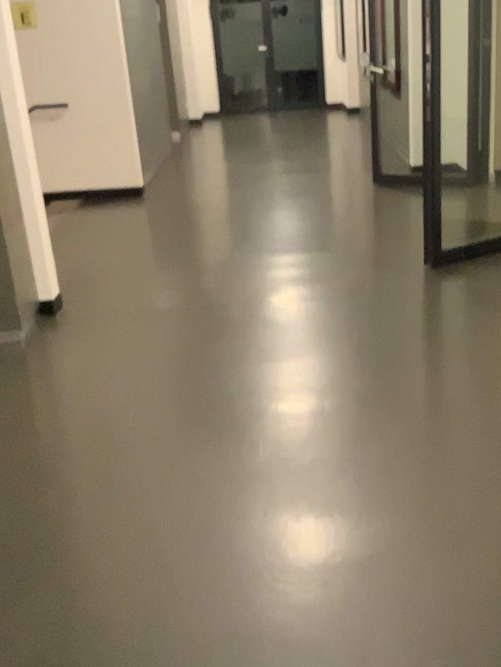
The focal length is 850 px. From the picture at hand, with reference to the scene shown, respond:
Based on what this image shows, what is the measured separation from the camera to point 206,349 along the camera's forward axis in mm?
4119

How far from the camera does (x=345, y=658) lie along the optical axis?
2095 mm

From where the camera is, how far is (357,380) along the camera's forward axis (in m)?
3.62

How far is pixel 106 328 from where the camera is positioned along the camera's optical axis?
4.49 m

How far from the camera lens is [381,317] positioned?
14.1 feet

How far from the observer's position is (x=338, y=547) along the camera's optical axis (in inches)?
99.4

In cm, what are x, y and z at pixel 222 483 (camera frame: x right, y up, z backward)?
(-9, -51, -293)

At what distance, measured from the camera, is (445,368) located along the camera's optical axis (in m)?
3.65

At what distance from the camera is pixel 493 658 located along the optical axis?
80.4 inches

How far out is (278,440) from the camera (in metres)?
3.19

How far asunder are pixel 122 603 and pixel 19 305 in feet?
8.00

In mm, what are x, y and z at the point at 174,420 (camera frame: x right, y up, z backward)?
(-300, -346, -3428)

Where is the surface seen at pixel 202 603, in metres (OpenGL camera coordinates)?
(-0.13, -0.74, -2.35)
